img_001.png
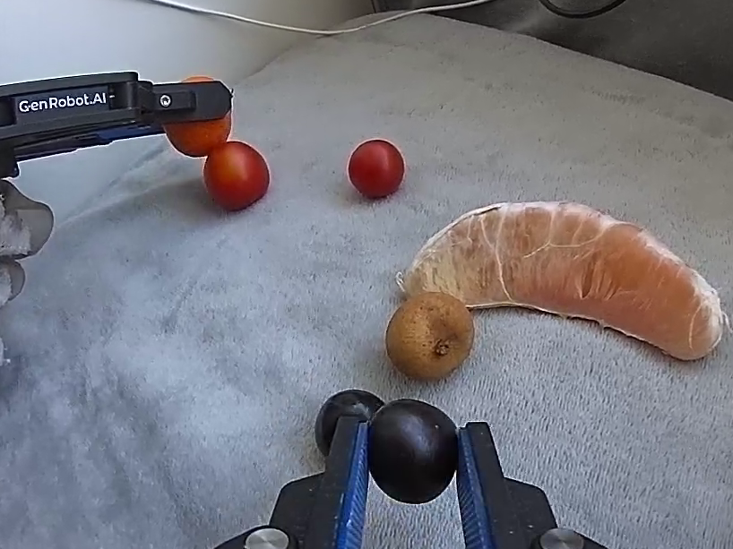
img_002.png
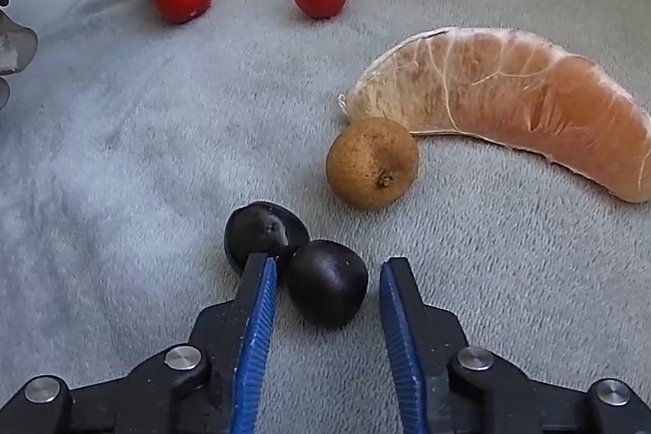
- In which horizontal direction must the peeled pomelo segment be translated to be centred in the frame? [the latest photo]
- left
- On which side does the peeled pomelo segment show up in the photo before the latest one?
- right
